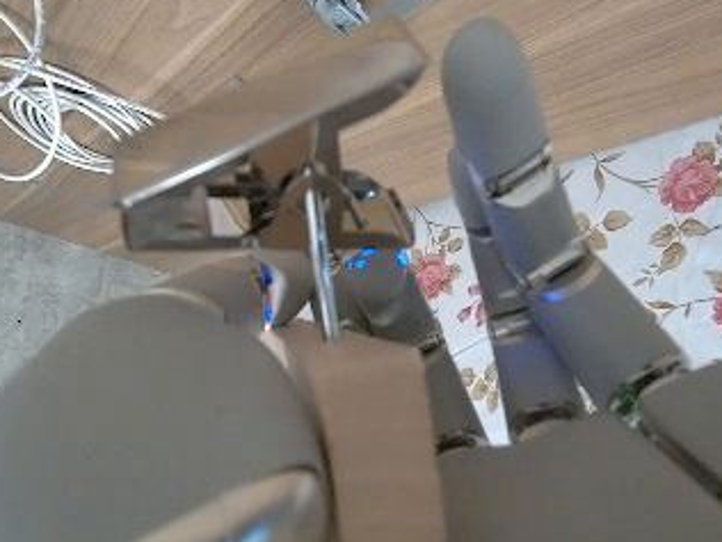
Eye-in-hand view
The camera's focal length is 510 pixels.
What distance separates the point at (471, 40) from the camera?

The camera is 9.0 cm from the point at (471, 40).

Is it the point at (636, 81) or the point at (412, 211) that's farther from the camera?

The point at (412, 211) is further away.

what is distance of the point at (711, 298) to the camera

It's about 43.9 cm away.

Need depth of the point at (544, 284) from the camera.

It's about 11.0 cm away.

Pick the nearer of the point at (65, 58) and the point at (266, 12).

The point at (266, 12) is closer to the camera.

